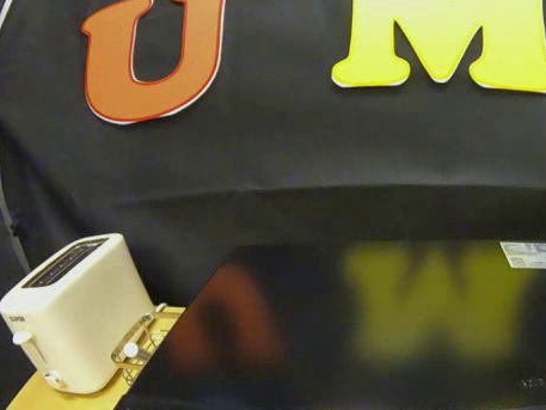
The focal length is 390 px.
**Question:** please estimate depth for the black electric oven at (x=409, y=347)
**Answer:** About 6.1 in from the camera.

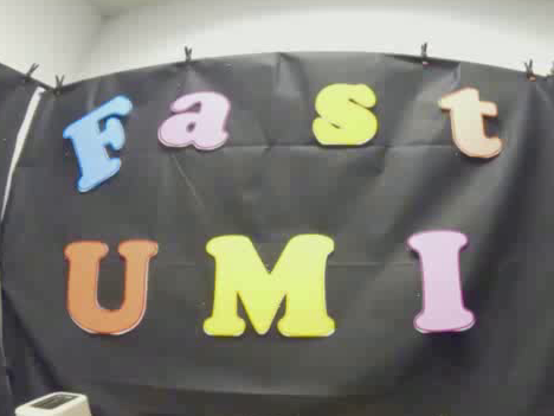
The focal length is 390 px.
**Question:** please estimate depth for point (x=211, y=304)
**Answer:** About 39.7 in from the camera.

